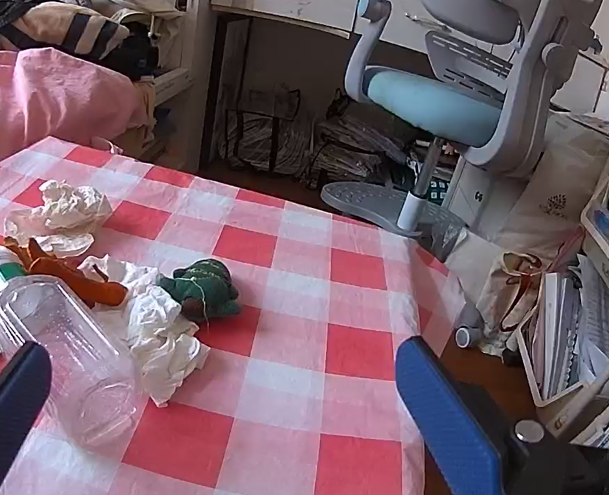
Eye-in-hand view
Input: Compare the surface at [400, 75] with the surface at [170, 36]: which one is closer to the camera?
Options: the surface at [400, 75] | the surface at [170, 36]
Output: the surface at [400, 75]
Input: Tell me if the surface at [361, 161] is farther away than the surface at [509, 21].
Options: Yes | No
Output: Yes
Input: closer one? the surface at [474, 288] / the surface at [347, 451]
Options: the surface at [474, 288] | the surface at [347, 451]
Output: the surface at [347, 451]
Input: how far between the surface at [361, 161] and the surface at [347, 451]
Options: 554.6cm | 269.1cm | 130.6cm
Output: 130.6cm
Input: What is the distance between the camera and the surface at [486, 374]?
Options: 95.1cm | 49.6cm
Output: 95.1cm
